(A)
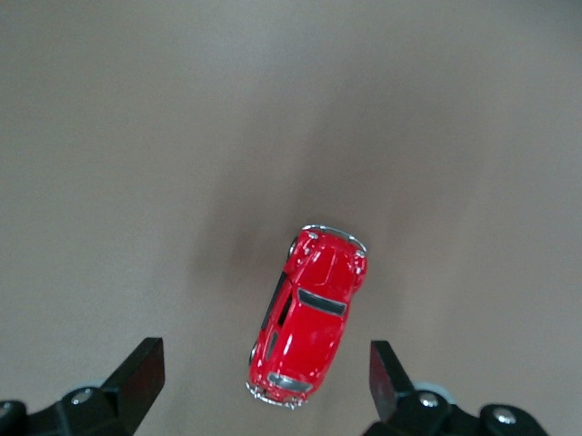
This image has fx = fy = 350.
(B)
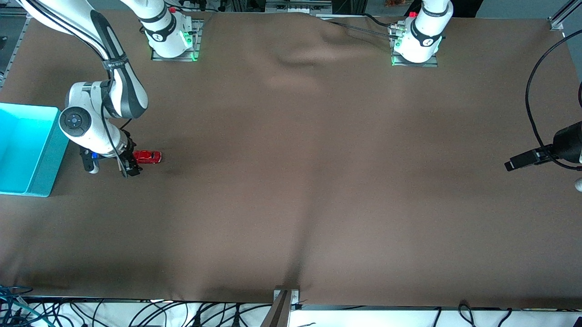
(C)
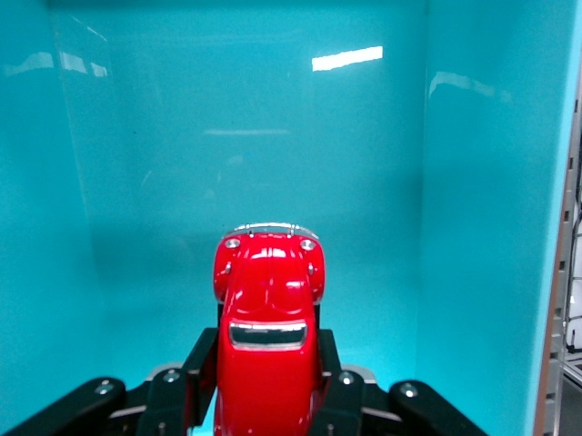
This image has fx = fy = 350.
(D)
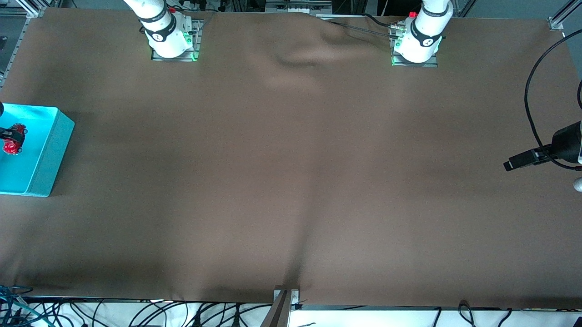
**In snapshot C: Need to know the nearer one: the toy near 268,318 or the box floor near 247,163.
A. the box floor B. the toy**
B

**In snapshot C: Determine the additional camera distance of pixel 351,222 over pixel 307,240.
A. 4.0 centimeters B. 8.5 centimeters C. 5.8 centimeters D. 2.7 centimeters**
B

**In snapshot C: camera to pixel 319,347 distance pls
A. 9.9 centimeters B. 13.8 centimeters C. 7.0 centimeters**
B

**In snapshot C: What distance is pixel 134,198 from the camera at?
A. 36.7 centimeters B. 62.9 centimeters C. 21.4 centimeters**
C

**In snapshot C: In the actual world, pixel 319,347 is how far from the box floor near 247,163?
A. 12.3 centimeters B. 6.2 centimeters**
A

